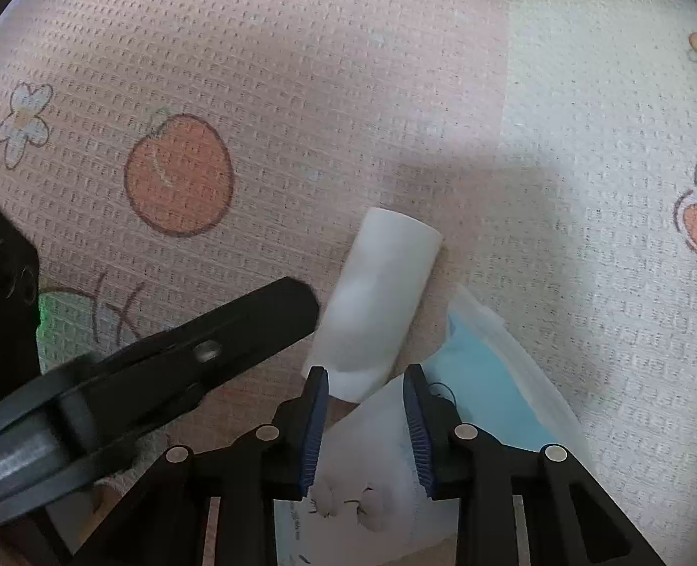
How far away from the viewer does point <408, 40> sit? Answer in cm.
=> About 16.3cm.
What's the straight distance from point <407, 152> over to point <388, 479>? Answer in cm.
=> My estimate is 19.2cm.
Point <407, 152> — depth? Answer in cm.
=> Around 19.1cm.
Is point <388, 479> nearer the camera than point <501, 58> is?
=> yes
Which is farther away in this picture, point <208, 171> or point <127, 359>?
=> Point <208, 171>, by depth.
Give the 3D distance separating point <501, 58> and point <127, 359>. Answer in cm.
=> approx 26.1cm
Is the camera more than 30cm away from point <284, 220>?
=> no
